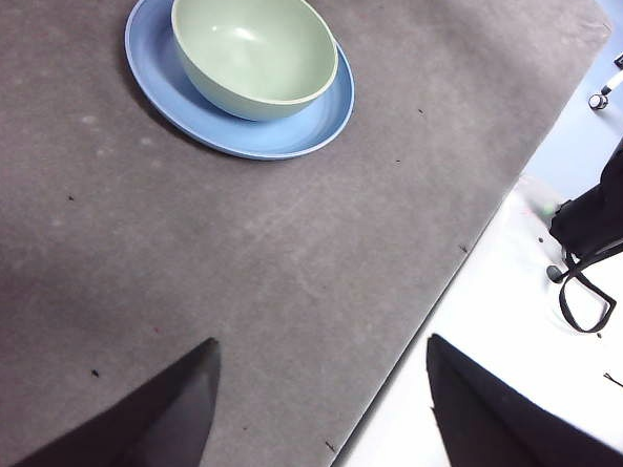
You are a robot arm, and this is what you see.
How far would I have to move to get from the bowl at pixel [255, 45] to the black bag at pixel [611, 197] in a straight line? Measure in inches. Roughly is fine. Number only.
14
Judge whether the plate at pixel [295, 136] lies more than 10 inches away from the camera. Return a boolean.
True
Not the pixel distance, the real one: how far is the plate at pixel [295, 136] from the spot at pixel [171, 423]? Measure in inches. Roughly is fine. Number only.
14
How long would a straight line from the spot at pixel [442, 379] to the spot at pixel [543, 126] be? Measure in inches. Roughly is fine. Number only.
22
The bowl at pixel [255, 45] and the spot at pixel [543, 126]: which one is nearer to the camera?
bowl at pixel [255, 45]
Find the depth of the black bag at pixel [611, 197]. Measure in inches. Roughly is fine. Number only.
17
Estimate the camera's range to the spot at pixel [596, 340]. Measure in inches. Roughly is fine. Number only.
18
